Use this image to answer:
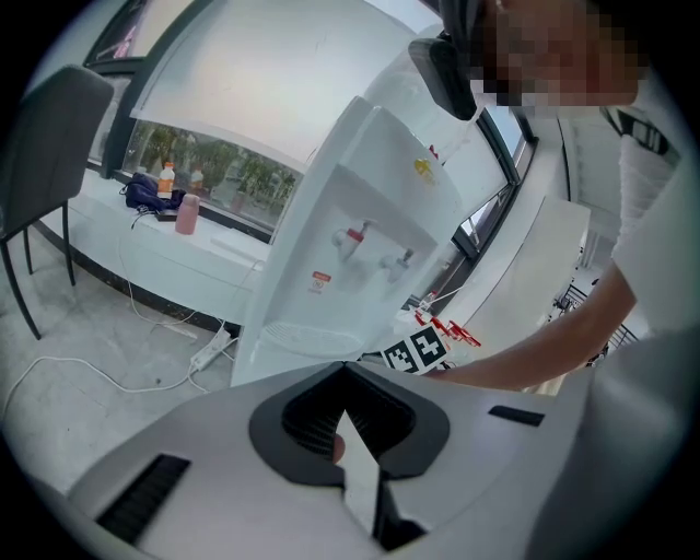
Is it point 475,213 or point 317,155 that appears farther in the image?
point 475,213

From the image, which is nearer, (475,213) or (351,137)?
(351,137)

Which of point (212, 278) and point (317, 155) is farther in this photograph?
point (212, 278)

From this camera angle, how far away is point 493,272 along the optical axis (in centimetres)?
107.9

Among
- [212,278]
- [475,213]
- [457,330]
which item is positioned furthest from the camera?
[475,213]

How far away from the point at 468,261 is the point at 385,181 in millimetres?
1467

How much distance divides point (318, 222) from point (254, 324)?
205mm

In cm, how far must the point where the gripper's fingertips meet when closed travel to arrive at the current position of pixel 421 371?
15.9

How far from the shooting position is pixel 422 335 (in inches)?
9.51

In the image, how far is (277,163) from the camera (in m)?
0.671

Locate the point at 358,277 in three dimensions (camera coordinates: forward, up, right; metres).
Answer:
(0.319, 0.005, 0.019)

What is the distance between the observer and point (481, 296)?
110.9 cm

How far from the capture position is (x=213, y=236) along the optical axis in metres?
0.541

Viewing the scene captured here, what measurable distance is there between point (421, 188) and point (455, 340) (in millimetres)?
964

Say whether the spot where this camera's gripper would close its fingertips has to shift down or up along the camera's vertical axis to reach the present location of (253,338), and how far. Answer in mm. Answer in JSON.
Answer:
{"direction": "down", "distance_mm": 58}

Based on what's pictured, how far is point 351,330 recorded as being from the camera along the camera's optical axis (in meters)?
0.394

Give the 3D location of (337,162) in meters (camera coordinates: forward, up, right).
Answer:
(0.177, 0.143, -0.014)

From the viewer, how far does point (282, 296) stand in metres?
0.284

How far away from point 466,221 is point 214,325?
2.026 metres

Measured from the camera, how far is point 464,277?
127.1cm

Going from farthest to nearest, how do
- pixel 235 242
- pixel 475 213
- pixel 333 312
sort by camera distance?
pixel 475 213, pixel 235 242, pixel 333 312

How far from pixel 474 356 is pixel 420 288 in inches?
29.95

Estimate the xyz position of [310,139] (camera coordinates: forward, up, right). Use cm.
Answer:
(63.9, 67.2, -18.4)

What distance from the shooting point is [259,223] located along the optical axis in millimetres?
809

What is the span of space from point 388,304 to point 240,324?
0.618 meters

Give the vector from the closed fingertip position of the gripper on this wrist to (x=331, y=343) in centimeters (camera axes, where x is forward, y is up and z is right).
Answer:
(23.2, -8.6, -4.4)

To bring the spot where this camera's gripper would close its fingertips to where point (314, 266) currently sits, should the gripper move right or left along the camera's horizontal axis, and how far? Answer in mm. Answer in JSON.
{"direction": "left", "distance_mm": 66}
